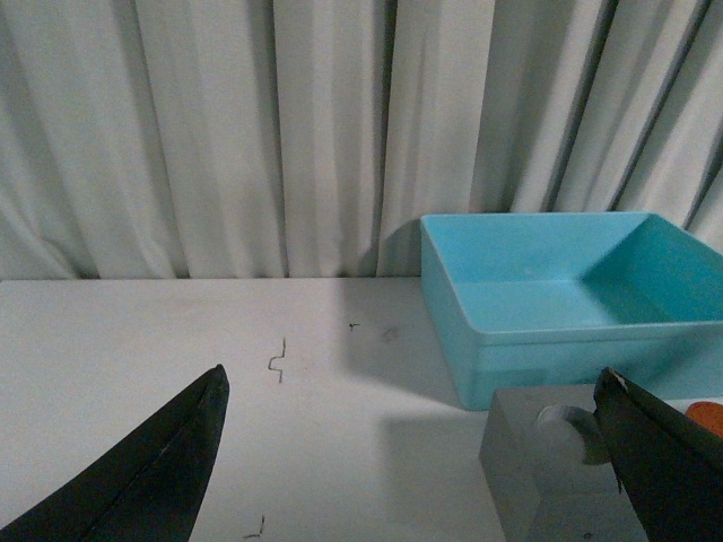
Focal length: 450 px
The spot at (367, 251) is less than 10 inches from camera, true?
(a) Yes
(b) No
b
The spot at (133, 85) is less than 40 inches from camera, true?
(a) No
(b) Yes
b
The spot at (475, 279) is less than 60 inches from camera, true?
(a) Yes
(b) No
a
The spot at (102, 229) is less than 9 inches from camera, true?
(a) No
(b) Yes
a
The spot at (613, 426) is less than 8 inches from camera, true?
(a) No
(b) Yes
b
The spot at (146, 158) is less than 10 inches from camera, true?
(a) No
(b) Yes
a
